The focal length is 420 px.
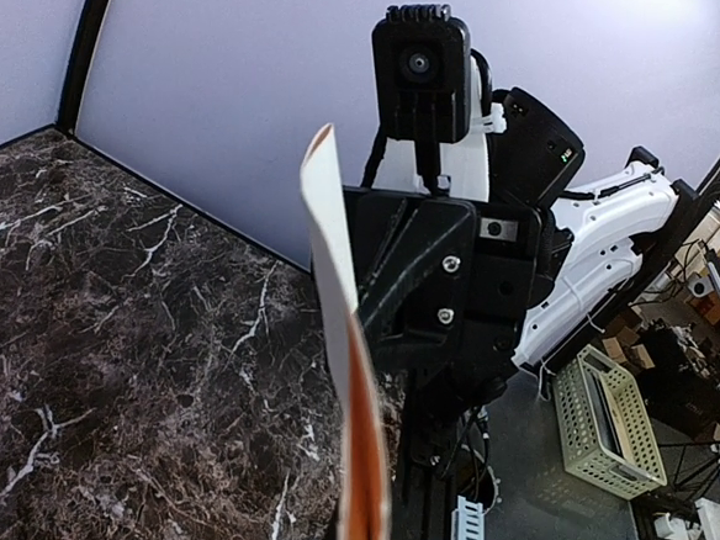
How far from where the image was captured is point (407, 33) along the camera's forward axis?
0.447 feet

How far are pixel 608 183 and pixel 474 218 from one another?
28.0 cm

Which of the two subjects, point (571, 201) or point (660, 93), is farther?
point (660, 93)

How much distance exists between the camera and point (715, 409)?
2.638 metres

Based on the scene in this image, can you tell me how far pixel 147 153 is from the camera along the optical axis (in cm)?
65.5

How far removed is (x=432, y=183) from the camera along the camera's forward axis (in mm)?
183

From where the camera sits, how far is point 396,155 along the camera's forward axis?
19.0 centimetres

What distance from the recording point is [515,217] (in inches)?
6.80

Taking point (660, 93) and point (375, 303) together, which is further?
point (660, 93)

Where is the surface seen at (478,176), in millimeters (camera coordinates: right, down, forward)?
(53, -42, 182)

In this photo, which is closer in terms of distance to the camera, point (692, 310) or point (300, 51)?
point (300, 51)

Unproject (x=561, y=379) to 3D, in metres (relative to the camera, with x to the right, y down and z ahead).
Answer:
(0.378, 0.205, 0.716)

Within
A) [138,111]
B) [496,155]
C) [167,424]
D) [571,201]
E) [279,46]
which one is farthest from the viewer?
[138,111]

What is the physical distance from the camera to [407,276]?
13.1cm

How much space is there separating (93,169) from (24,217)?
162 millimetres

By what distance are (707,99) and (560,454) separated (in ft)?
2.014

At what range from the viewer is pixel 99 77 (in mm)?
596

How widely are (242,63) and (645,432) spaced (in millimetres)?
953

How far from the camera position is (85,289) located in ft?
1.330

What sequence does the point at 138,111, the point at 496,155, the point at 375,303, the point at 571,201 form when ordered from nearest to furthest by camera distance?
the point at 375,303, the point at 496,155, the point at 571,201, the point at 138,111

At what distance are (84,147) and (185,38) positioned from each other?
24.6cm

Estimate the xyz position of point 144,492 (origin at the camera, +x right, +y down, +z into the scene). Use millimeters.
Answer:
(-181, 189, 292)

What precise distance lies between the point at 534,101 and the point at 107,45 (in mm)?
700
